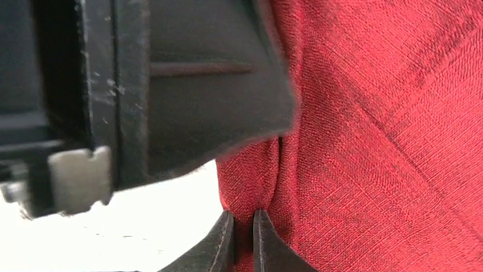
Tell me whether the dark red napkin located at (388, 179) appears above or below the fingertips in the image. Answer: above
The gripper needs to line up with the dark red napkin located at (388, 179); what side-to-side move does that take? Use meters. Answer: 0.06 m to the right
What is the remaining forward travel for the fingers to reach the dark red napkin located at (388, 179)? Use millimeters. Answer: roughly 5 mm
